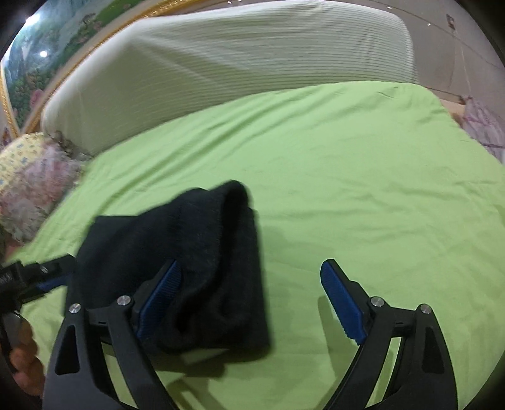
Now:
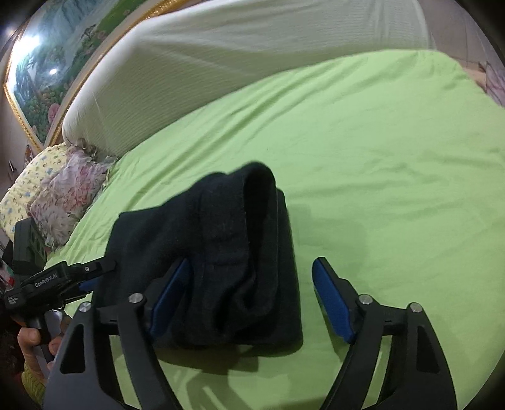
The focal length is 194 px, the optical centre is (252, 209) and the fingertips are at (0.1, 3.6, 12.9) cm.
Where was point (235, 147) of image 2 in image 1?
[211, 163]
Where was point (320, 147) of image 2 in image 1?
[293, 172]
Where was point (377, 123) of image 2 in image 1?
[350, 152]
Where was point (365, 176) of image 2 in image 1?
[334, 202]
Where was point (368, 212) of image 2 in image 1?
[334, 235]
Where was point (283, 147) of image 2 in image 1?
[258, 168]
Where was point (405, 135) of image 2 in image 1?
[375, 165]
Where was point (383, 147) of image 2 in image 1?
[354, 175]
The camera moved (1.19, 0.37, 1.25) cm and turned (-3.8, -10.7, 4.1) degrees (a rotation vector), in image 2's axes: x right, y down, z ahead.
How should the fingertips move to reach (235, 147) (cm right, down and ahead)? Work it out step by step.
Match in image 1: (211, 163)
Lens distortion: too large to triangulate
Depth by eye ≈ 28.2 cm
Right of the camera ≈ -2.5 cm
Down from the camera ≈ -9.4 cm
From the fingertips = (right, down, depth) - fingertips = (-2.5, -9.4, 28.2) - (0.1, 3.6, 12.9) = (-2.6, -13.0, 15.3) cm
Would closing now pinch that exact spot? no
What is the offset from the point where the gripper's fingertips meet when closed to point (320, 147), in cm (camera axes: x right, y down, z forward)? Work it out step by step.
Match in image 1: (293, 172)
Lens distortion: too large to triangulate
Depth by eye ≈ 19.6 cm
Right of the camera ≈ 7.5 cm
Down from the camera ≈ -6.8 cm
From the fingertips = (right, down, depth) - fingertips = (7.5, -6.8, 19.6) - (0.1, 3.6, 12.9) = (7.4, -10.4, 6.7) cm
Would closing now pinch that exact spot? no
